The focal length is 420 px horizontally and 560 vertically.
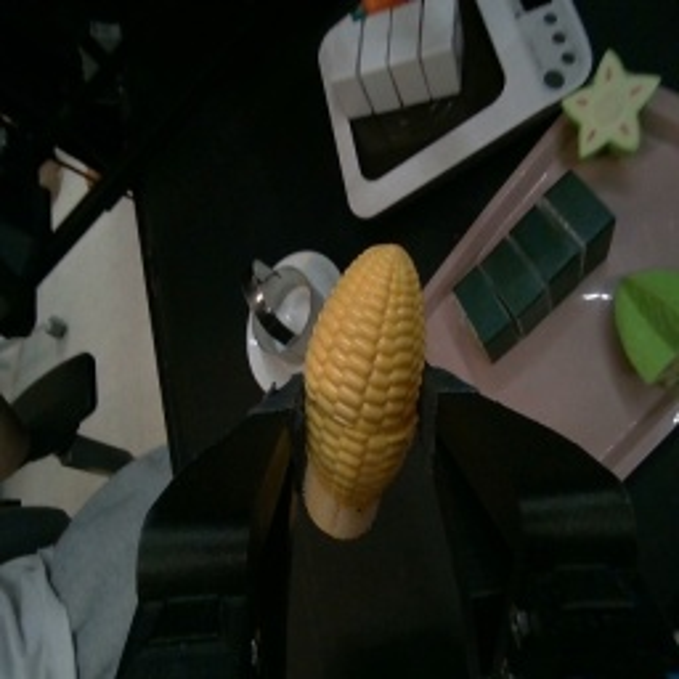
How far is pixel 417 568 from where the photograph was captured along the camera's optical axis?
29.2cm

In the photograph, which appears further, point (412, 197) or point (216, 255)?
point (216, 255)

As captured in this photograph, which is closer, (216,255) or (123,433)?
(216,255)

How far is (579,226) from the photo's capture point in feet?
0.832

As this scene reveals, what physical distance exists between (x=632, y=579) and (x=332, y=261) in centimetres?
33.6

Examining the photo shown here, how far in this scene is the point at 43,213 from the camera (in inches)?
25.27

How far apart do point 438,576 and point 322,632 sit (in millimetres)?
97

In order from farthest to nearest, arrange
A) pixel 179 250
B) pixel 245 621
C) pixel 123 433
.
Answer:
pixel 123 433
pixel 179 250
pixel 245 621

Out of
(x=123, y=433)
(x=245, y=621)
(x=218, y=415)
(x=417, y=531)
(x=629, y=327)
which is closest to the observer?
(x=245, y=621)

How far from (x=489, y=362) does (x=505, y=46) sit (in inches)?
7.36

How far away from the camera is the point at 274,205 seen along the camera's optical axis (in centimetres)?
44.8

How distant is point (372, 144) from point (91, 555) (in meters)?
0.590

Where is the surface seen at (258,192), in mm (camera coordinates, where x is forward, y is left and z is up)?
(466, 90, 125)

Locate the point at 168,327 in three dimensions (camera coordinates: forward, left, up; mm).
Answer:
(486, 199, 12)

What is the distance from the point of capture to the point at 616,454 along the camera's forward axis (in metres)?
0.248

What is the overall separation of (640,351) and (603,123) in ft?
0.397

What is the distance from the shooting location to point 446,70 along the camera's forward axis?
1.109 feet

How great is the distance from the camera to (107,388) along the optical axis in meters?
1.735

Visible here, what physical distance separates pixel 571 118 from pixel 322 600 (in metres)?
0.321

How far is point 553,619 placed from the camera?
0.067 m

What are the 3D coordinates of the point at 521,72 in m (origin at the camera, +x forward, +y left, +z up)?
(0.311, -0.137, 0.151)

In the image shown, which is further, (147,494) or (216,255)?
(147,494)

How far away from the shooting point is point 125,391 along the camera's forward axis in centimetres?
167.9
